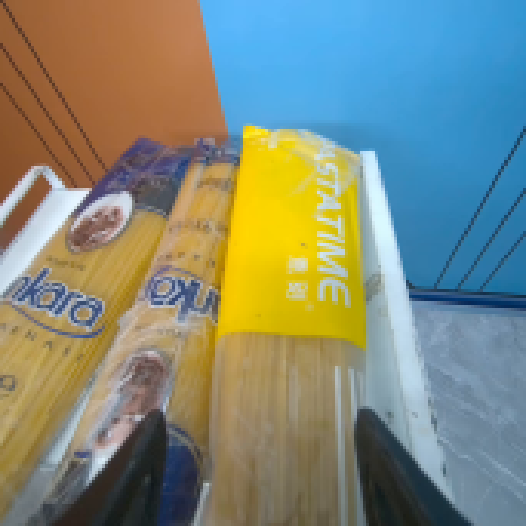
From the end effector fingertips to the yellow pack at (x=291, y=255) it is 0.07 meters.
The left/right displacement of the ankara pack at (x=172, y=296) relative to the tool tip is 0.05 meters to the left.
